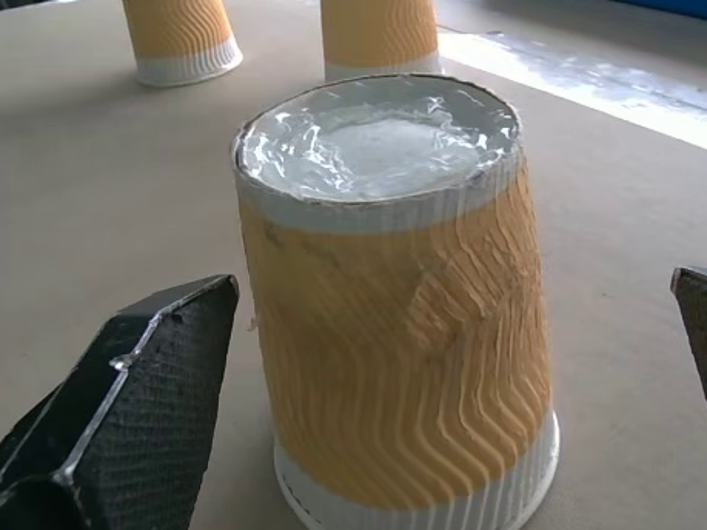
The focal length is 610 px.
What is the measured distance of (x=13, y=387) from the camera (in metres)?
0.188

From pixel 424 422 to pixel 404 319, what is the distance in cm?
2.3

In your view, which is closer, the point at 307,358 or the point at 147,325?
the point at 147,325

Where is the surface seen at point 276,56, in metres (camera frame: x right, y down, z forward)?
(-0.053, -0.141, 0.410)

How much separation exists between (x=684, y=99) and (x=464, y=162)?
0.241m

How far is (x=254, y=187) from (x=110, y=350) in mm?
43

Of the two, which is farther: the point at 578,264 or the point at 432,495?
the point at 578,264

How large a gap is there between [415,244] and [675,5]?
401 millimetres

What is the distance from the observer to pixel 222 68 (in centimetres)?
39.2

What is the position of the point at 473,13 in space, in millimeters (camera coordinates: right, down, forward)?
(91, -193, 452)

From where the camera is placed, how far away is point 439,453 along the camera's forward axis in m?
0.118

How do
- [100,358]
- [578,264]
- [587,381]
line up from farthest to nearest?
[578,264] → [587,381] → [100,358]

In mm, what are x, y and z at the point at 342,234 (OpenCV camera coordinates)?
(-2, -5, 99)

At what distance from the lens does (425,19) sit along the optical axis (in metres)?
0.317

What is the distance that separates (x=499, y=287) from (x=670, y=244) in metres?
0.118

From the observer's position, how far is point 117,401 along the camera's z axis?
0.067 m

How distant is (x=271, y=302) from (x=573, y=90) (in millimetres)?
253

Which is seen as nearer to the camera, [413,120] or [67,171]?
[413,120]

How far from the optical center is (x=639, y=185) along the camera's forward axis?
0.226 m

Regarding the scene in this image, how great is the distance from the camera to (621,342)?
162 mm

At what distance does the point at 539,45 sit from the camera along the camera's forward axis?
372 millimetres

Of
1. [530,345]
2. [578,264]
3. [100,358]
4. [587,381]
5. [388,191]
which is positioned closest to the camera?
[100,358]

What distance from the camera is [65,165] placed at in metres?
0.317
